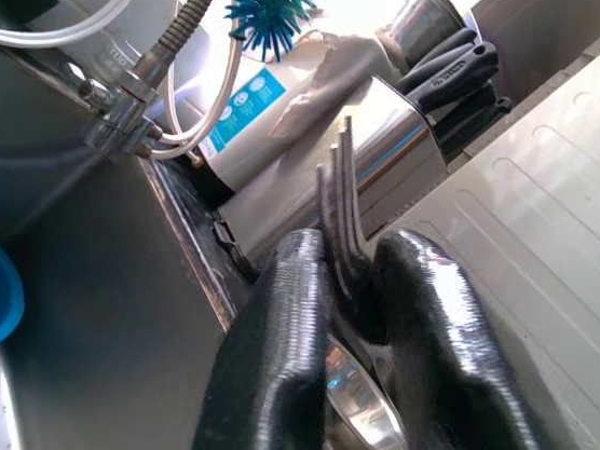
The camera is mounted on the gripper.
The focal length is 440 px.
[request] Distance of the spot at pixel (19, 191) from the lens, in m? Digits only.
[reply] 0.451
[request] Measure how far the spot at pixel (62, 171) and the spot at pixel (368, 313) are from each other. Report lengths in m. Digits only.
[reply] 0.453
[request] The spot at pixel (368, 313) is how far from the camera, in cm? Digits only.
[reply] 9.4
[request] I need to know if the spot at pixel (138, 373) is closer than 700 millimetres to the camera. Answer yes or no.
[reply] yes
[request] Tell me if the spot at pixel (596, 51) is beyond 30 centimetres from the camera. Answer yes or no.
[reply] yes
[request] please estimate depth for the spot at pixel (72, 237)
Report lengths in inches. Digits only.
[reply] 17.2
